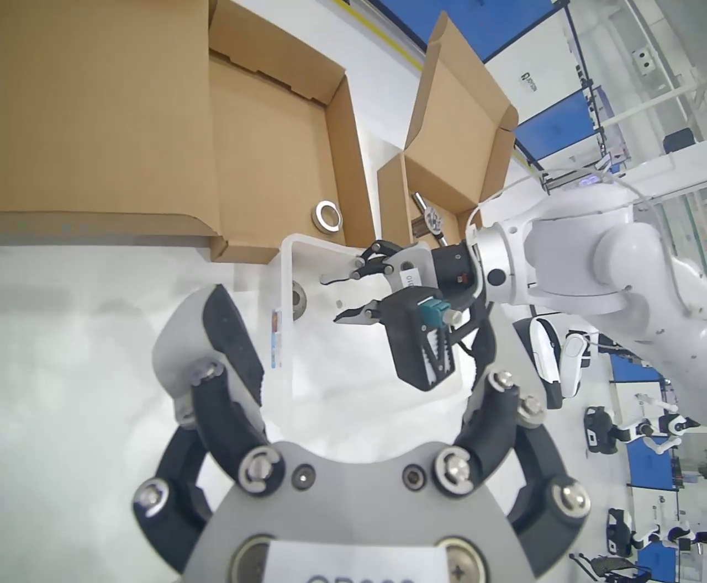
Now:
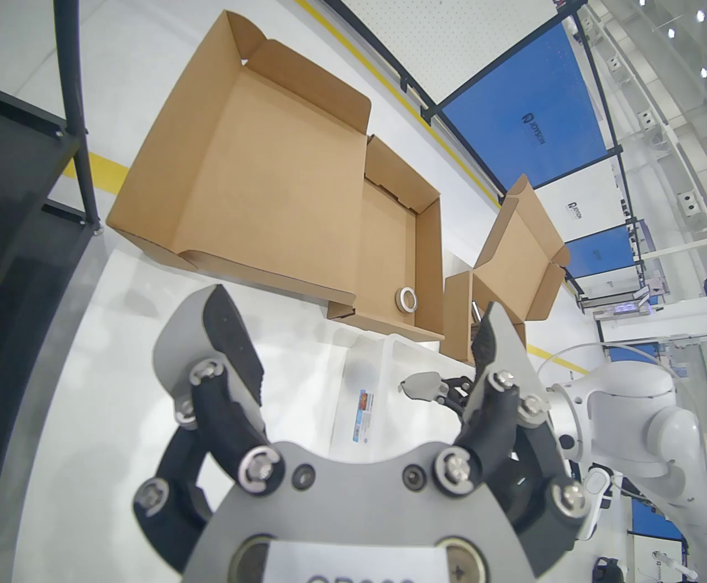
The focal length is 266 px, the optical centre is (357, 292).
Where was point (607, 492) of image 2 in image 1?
[586, 353]
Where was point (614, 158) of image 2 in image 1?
[563, 16]
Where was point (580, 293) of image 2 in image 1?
[544, 176]
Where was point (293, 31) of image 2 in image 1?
out of view
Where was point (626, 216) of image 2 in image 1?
[582, 81]
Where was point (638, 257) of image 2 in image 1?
[598, 126]
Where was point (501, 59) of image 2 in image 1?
out of view
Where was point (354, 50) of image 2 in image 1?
out of view
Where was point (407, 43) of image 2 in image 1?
out of view
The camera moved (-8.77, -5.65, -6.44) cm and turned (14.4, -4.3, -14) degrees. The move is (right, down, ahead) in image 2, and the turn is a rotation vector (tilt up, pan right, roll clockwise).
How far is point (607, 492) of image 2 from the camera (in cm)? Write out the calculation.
In image 1: (586, 353)
Lens distortion: too large to triangulate
Depth by eye ~ 156.2 cm
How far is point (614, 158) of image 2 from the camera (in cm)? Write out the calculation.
In image 1: (563, 16)
Lens distortion: too large to triangulate
Depth by eye ~ 227.2 cm
